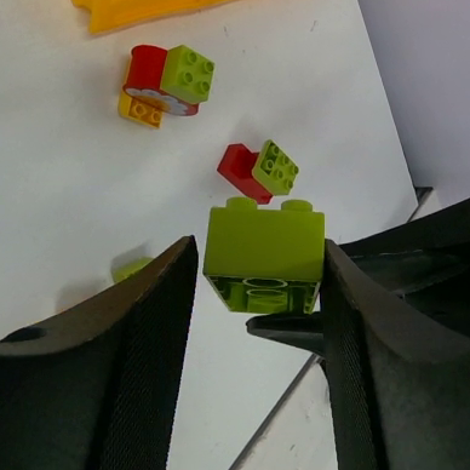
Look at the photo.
**Question:** Lateral offset direction of the tray located at (131, 4) relative to the TCP: left or right?
**Answer:** Left

**Question:** Is the tray located at (131, 4) still farther away than 60 centimetres along the line the tool tip is pointing? Write 1 for yes and 0 for no.
**Answer:** 0

